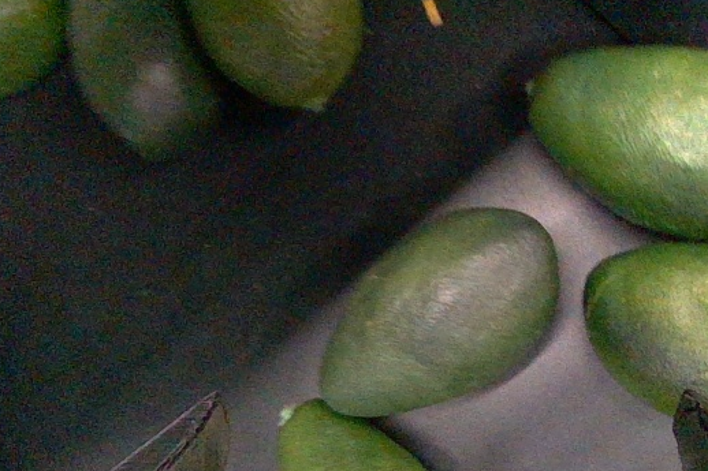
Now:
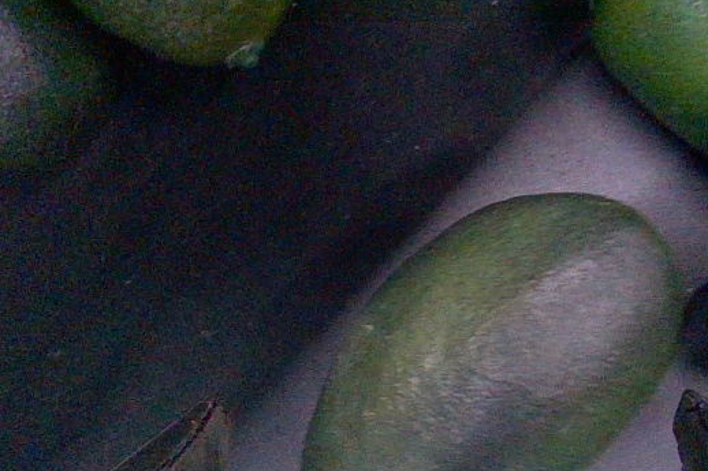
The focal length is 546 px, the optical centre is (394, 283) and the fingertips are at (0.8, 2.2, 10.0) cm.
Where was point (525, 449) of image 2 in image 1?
[456, 348]
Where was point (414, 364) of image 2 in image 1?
[399, 295]
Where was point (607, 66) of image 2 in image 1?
[538, 137]
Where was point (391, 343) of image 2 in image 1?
[386, 283]
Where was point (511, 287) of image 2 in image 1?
[457, 254]
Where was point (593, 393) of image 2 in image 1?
[497, 317]
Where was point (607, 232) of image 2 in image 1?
[516, 230]
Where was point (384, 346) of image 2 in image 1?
[382, 285]
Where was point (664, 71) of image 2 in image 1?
[563, 145]
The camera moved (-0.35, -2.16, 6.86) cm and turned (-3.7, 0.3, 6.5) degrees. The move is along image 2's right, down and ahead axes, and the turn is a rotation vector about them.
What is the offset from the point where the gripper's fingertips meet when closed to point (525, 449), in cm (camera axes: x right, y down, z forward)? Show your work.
Same point in image 1: (456, 348)
Lens distortion: small
Without the rotation = (456, 348) rotated by (3.7, -0.3, -6.5) degrees = (458, 305)
Parallax in y = 305 − 449 = -144 px
Pixels from centre = 305 − 283 = 22 px
Depth = (focal length × move down − pixels from centre × move ahead) ÷ parallax = (546 × (-2.16) − 22 × 6.86) ÷ (-144) = (-1179.36 − 150.92) ÷ (-144) = -1330.28 ÷ (-144) = 9.2 cm
Right of the camera = (x − centre x) × depth ÷ focal length = (525 − 394) × 9.2 ÷ 546 = 2.2 cm
Down from the camera = (y − centre y) × depth ÷ focal length = (449 − 283) × 9.2 ÷ 546 = 2.8 cm
Offset = (right, down, depth) − fingertips = (2.2, 2.8, 9.2) − (0.8, 2.2, 10.0) = (1.4, 0.6, -0.8) cm
If I closed now, would that point be between the fingertips? yes
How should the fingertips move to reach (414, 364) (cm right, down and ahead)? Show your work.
Same point in image 1: (399, 295)
Lens distortion: small
Without the rotation = (399, 295) rotated by (3.7, -0.3, -6.5) degrees = (395, 259)
Parallax in y = 259 − 364 = -105 px
Pixels from centre = 259 − 283 = -24 px
Depth = (focal length × move down − pixels from centre × move ahead) ÷ parallax = (546 × (-2.16) − (-24) × 6.86) ÷ (-105) = (-1179.36 − (-164.64)) ÷ (-105) = -1014.72 ÷ (-105) = 9.7 cm
Right of the camera = (x − centre x) × depth ÷ focal length = (414 − 394) × 9.7 ÷ 546 = 0.4 cm
Down from the camera = (y − centre y) × depth ÷ focal length = (364 − 283) × 9.7 ÷ 546 = 1.4 cm
Offset = (right, down, depth) − fingertips = (0.4, 1.4, 9.7) − (0.8, 2.2, 10.0) = (-0.4, -0.8, -0.3) cm
If I closed now, would that point be between the fingertips? yes
